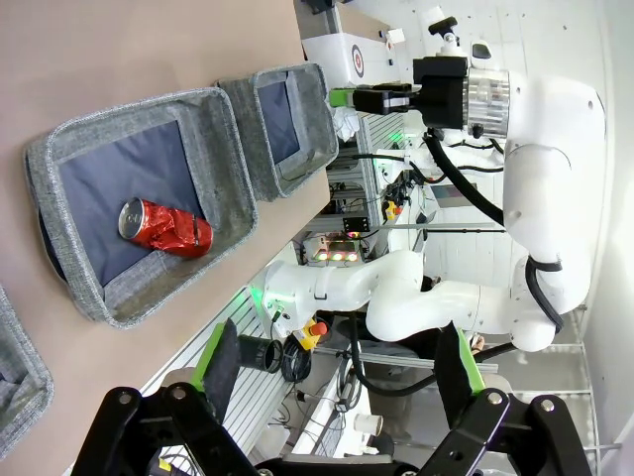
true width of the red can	58 mm
